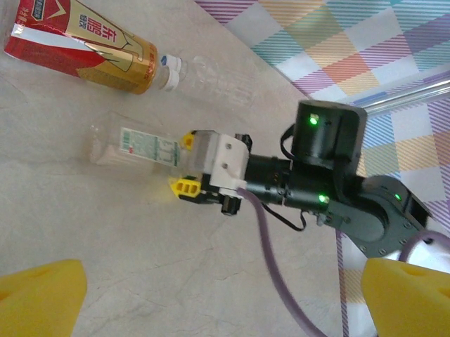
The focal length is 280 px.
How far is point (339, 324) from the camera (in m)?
0.69
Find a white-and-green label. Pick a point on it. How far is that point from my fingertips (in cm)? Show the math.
Where the fingertips would meet: pixel (223, 273), depth ≈ 9.3 cm
White-and-green label: pixel (133, 148), depth ≈ 30.2 cm
Ahead = object depth - fingertip depth = 30.2 - 9.3 = 20.9 cm
Right of the fingertips ≈ -9.7 cm
Down from the fingertips ≈ -5.8 cm
Straight-line distance = sqrt(ahead^2 + right^2 + down^2) = sqrt(20.9^2 + (-9.7)^2 + (-5.8)^2) = 23.8 cm
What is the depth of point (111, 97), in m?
0.34
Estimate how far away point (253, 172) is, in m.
0.31
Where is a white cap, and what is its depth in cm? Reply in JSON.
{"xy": [169, 81], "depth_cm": 35.5}
